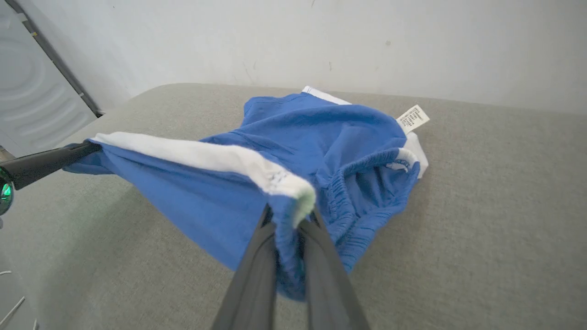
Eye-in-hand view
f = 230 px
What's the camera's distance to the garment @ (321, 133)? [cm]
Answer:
26.6 cm
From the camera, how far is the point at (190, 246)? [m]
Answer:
0.221 m
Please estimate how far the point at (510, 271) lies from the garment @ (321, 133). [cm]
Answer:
20.5 cm
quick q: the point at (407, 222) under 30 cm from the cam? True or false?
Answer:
true
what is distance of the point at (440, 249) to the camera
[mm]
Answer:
168 mm
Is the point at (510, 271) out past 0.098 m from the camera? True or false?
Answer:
true
